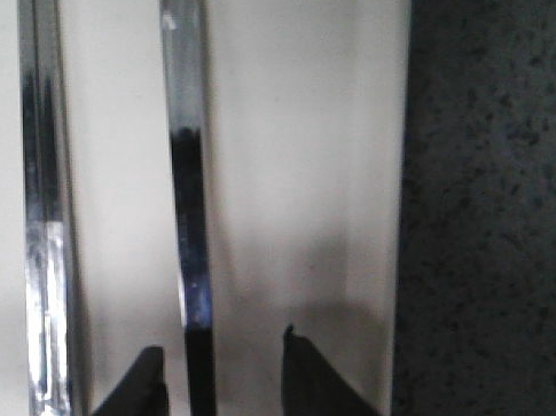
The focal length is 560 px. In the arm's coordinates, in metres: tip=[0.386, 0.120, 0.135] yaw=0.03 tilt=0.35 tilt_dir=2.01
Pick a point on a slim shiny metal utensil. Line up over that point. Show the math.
Slim shiny metal utensil: pixel (181, 39)
Going straight down, the gripper lands at: (239, 361)
Gap right in the picture: about -0.011 m
Gap up in the picture: about 0.075 m
Picture right, in the arm's axes = (cos(yaw), sin(yaw)) = (cos(0.03), sin(0.03)) = (1.000, 0.030)
Picture up, in the arm's axes = (-sin(yaw), cos(yaw)) = (-0.030, 1.000)
Move = gap right * picture right + gap up * picture up = -0.011 * (1.000, 0.030) + 0.075 * (-0.030, 1.000) = (-0.013, 0.075) m
Goal = tip + move = (0.386, 0.120) + (-0.013, 0.075) = (0.373, 0.195) m
Distance to move = sqrt((-0.013)^2 + 0.075^2) = 0.076 m
Lined up before the move (within 0.02 m)? 0.076 >= 0.02, so no
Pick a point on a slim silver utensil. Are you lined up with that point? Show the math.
Slim silver utensil: pixel (49, 314)
Going straight down, the gripper lands at: (239, 361)
Gap right in the picture: about -0.046 m
Gap up in the picture: about 0.011 m
Picture right, in the arm's axes = (cos(yaw), sin(yaw)) = (cos(0.03), sin(0.03)) = (1.000, 0.030)
Picture up, in the arm's axes = (-sin(yaw), cos(yaw)) = (-0.030, 1.000)
Move = gap right * picture right + gap up * picture up = -0.046 * (1.000, 0.030) + 0.011 * (-0.030, 1.000) = (-0.046, 0.010) m
Goal = tip + move = (0.386, 0.120) + (-0.046, 0.010) = (0.340, 0.130) m
Distance to move = sqrt((-0.046)^2 + 0.010^2) = 0.047 m
Lined up (within 0.02 m)? 0.047 >= 0.02, so no
